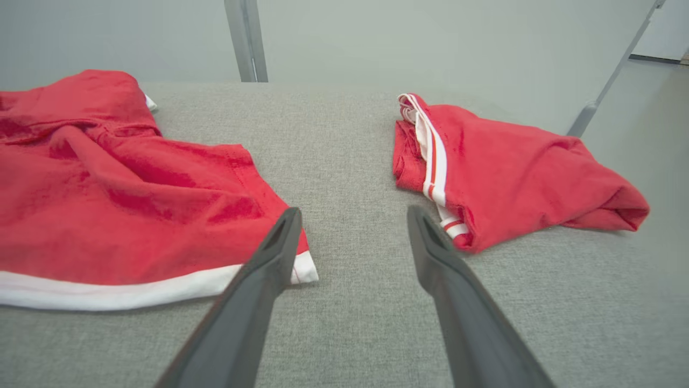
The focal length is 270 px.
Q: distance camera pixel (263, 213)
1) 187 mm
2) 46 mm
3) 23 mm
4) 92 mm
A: 1)
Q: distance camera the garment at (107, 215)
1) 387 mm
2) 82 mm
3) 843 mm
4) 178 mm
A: 4)
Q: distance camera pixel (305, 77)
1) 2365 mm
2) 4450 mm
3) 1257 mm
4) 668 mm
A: 4)
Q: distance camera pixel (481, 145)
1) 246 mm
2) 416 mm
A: 1)
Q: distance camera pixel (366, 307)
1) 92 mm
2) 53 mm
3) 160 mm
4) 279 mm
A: 3)
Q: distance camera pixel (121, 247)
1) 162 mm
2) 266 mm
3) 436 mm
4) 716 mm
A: 1)
